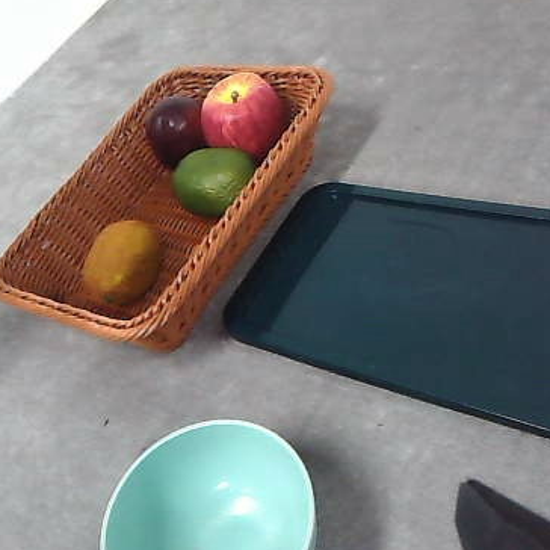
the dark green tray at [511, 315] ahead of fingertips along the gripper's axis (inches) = 11.7
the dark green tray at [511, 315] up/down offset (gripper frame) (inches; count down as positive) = +2.6
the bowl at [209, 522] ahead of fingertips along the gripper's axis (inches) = 9.2
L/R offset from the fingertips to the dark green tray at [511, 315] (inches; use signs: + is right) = +7.4
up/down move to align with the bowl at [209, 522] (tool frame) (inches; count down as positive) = +6.9
